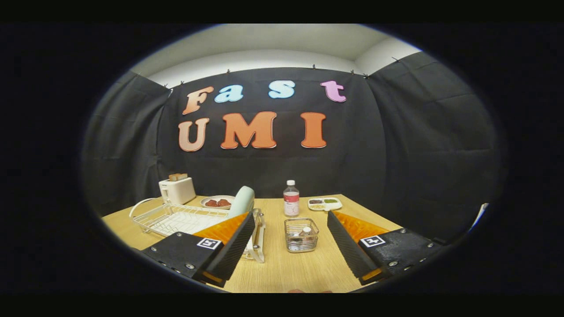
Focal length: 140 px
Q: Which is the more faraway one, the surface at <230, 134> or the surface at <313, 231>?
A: That would be the surface at <230, 134>.
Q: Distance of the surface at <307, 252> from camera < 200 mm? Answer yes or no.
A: No.
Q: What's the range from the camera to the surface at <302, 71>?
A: Close to 819 mm.
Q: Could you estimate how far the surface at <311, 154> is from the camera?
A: It's roughly 837 mm from the lens.
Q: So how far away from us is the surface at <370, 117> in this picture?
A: It's roughly 796 mm from the lens.
